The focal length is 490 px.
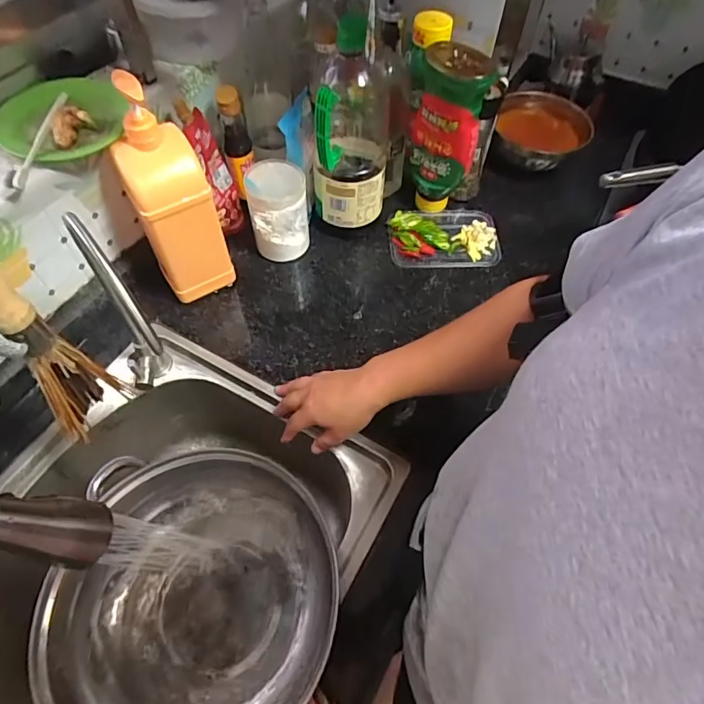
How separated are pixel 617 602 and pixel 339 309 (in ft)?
1.785

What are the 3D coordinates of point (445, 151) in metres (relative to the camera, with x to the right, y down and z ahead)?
(0.134, -0.285, 0.690)

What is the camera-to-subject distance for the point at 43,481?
0.575 meters

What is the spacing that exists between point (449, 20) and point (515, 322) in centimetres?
47.6

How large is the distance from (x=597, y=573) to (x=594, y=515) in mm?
24

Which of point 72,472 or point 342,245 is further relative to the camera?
point 342,245

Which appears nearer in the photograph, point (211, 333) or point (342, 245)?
point (211, 333)

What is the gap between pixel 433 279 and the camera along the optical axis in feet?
2.396

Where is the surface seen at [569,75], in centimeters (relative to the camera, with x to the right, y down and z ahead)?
(39.0, -49.6, 86.9)

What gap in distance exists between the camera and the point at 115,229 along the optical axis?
0.664 meters

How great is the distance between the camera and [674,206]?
0.807 ft

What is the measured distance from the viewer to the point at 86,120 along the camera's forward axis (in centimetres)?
54.9

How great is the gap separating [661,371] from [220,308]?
589 mm

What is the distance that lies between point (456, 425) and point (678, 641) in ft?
1.897

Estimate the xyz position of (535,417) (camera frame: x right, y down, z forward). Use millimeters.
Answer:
(99, 35, 262)

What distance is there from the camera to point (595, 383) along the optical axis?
9.50 inches

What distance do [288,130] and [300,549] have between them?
1.769 ft

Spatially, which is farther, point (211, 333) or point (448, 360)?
point (211, 333)

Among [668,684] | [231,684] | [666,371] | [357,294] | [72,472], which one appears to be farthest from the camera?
[357,294]

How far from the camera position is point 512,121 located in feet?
2.886

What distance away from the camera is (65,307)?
24.87 inches

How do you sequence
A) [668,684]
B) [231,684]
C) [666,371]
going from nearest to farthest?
1. [668,684]
2. [666,371]
3. [231,684]

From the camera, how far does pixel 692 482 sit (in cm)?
19.1
